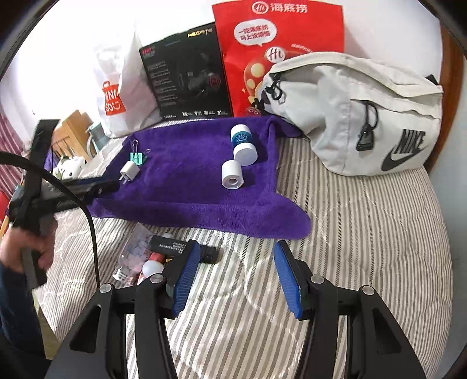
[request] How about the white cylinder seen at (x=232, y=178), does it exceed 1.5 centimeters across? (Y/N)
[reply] Y
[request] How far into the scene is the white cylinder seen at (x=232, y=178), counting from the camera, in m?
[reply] 0.239 meters
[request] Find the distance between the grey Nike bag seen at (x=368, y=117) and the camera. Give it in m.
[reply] 0.161 meters
